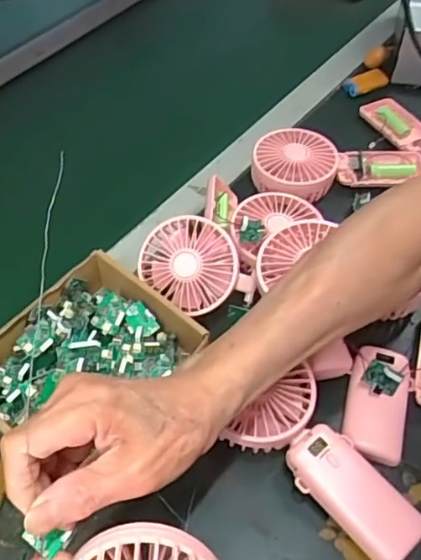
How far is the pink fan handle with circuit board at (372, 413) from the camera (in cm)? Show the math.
Opposite edges: (384, 348), (370, 459)
True size ≈ 8.8 cm
Apparent size = √((384 - 370)² + (459 - 348)²) = 112 px
Focal length ≈ 560 px
Depth = focal length · true size / apparent size = 560 · 8.8 / 112 = 44.0 cm
